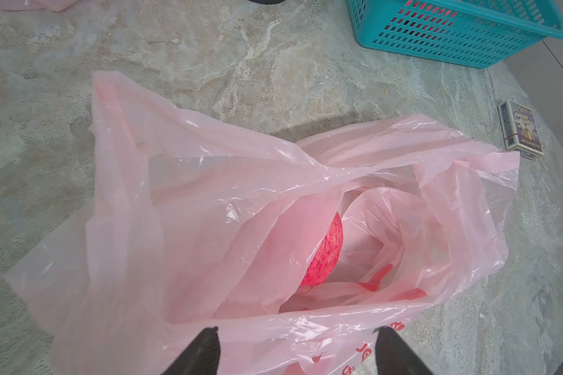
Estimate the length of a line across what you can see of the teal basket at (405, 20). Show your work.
Real size ≈ 31.9 cm
Opposite edges: (349, 8), (558, 8)
Size in the image = 558 − 349 = 209 px
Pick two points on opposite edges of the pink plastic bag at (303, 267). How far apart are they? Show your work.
Real size ≈ 31.7 cm
Opposite edges: (52, 232), (461, 290)
Size in the image = √((461 − 52)² + (290 − 232)²) = 413 px
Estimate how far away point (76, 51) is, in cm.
25.3
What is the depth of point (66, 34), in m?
0.255
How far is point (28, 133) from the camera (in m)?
0.219
